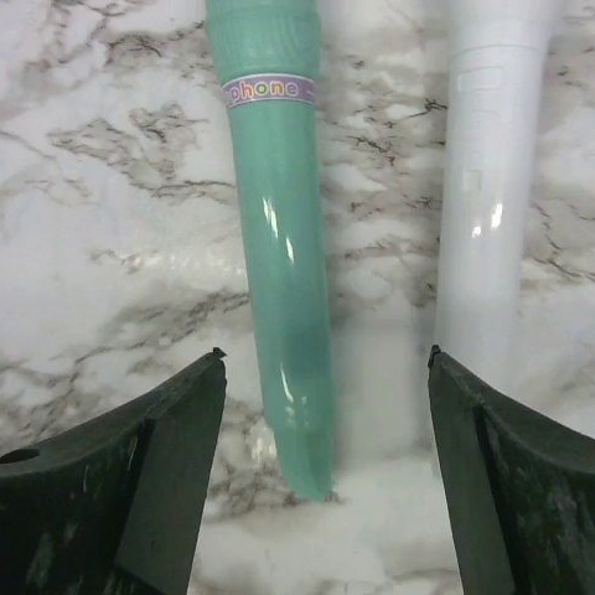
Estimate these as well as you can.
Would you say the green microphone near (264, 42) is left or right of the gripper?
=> Going by the photo, left.
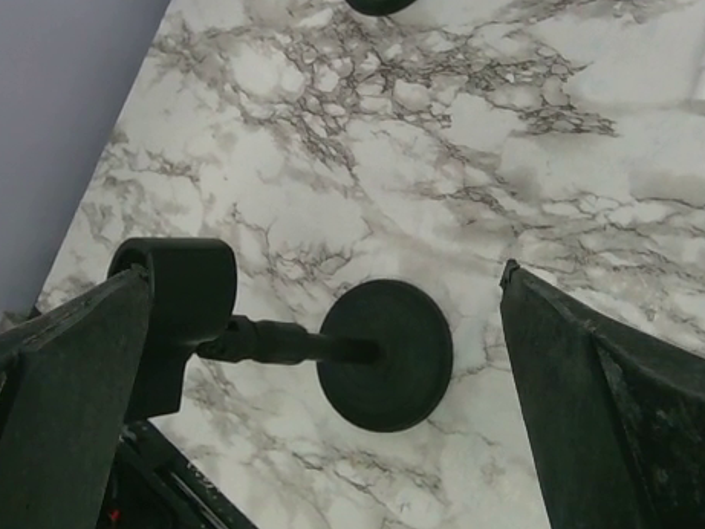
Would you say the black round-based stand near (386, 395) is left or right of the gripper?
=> Going by the photo, right.
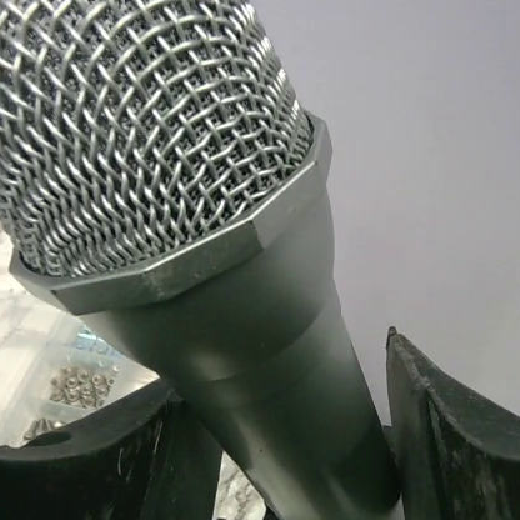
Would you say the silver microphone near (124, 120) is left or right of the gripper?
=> Going by the photo, left.
